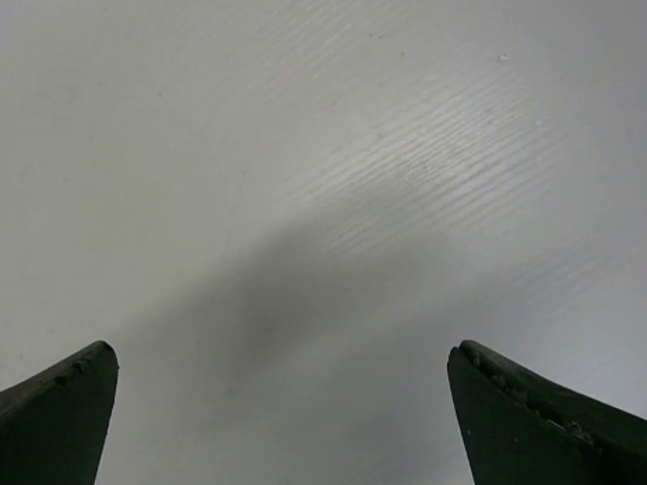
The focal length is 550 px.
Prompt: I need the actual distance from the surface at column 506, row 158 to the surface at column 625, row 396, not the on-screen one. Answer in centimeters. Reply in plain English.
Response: It's about 12 centimeters.

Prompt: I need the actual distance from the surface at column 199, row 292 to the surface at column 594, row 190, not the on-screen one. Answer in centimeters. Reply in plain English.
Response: It's about 18 centimeters.

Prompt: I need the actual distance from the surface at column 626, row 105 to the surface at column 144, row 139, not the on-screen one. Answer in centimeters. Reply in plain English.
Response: It's about 21 centimeters.

